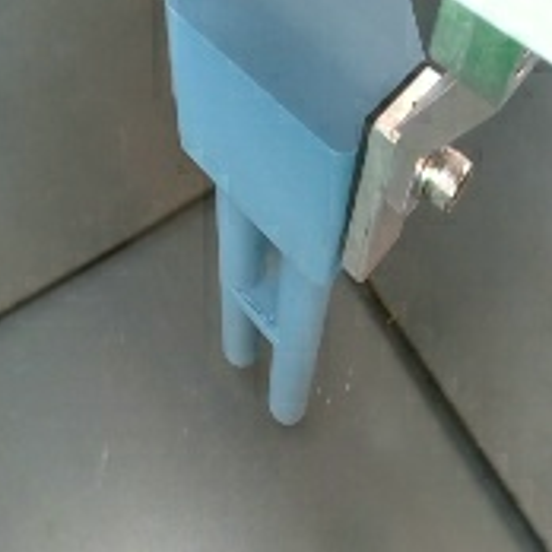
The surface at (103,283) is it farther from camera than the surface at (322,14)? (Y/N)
Y.
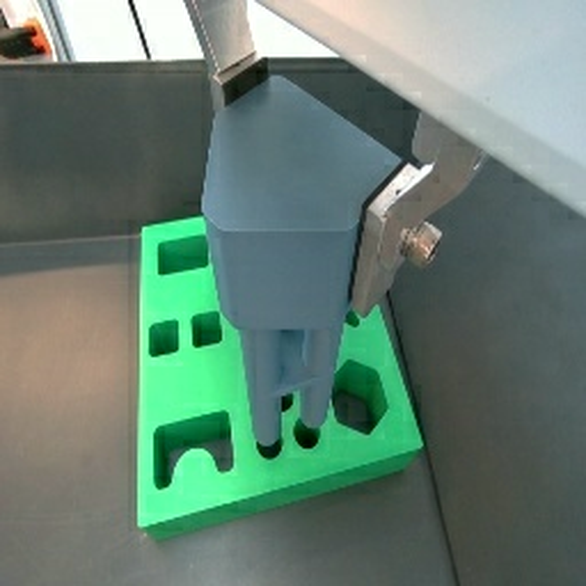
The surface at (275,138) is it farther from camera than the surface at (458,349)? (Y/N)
N.
